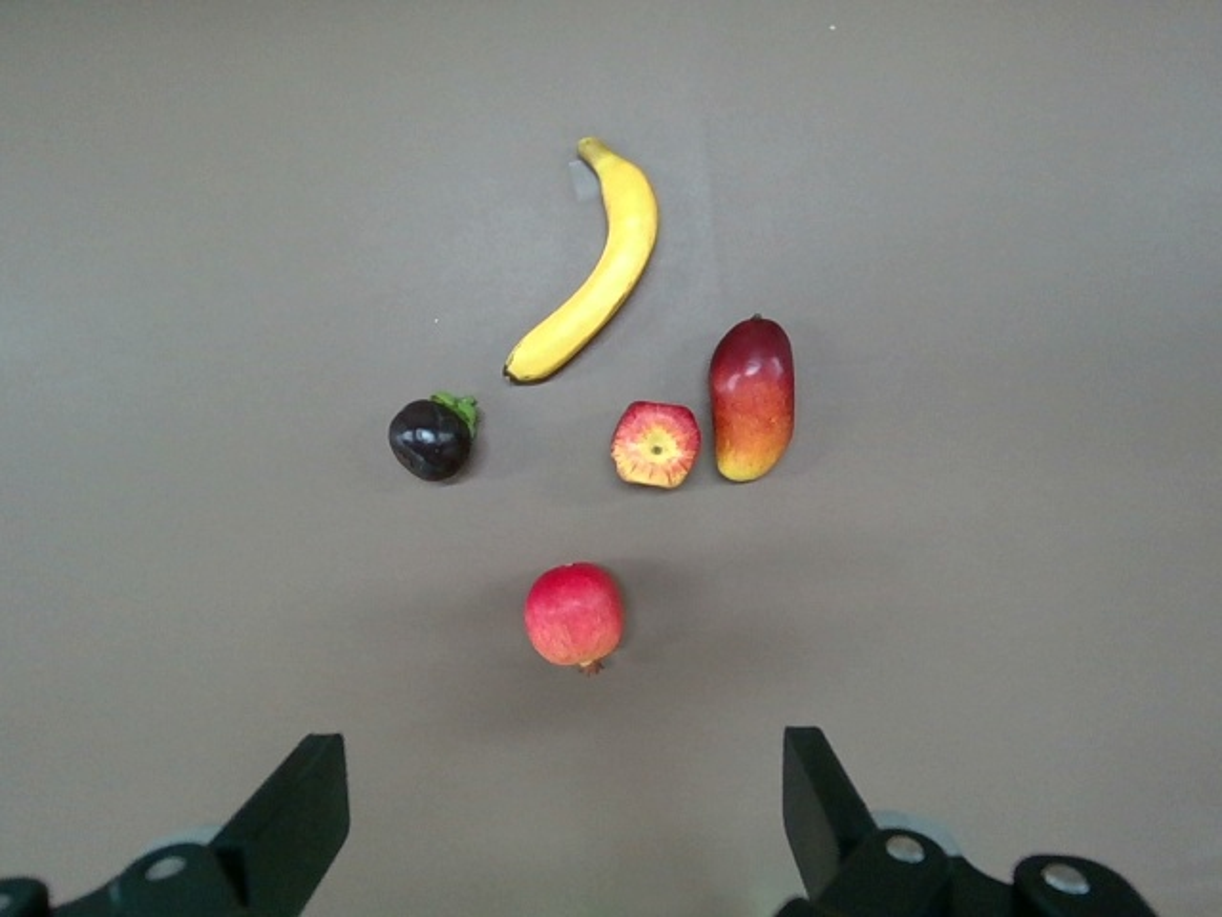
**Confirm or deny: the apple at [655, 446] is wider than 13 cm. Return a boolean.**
false

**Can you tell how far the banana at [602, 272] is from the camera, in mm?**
547 mm

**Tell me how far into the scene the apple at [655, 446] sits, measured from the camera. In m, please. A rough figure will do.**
0.53 m

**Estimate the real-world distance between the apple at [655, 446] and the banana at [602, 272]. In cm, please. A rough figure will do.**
14 cm

